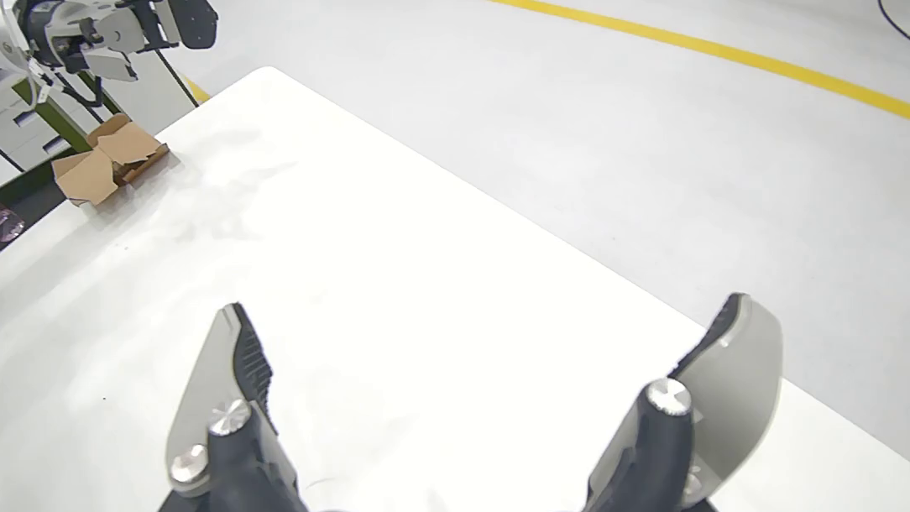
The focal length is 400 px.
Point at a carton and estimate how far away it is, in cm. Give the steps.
Location: (123, 148)
Edge pixels: (63, 193), (144, 131)
Size in the image = √((144 - 63)² + (193 - 131)²) = 102 px
Physical size ≈ 13.9 cm
Depth = focal length · physical size / size in the image = 400 · 13.9 / 102 = 54.5 cm
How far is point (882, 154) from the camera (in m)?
1.132
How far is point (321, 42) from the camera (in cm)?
201.3
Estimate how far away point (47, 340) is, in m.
0.432
